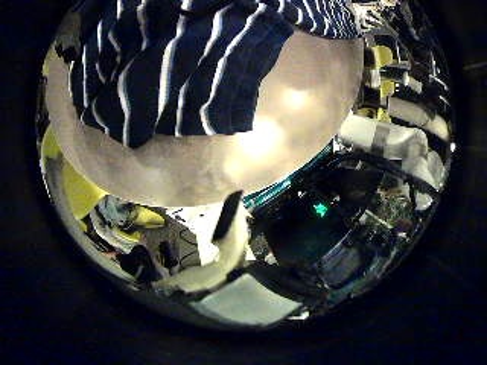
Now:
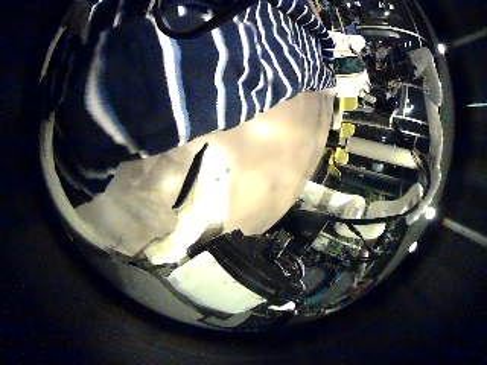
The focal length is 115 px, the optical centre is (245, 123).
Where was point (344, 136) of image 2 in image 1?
[384, 95]
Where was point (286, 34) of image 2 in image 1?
out of view
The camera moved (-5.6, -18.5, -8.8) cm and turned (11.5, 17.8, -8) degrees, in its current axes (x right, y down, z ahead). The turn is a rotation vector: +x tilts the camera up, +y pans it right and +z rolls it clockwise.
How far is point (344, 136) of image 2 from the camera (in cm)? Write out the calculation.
Match in image 1: (384, 95)
Lens distortion: too large to triangulate
Estimated depth: about 255.0 cm
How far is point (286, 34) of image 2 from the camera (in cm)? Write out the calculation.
Match in image 1: out of view, so can't triangulate
Estimated depth: about 15.0 cm
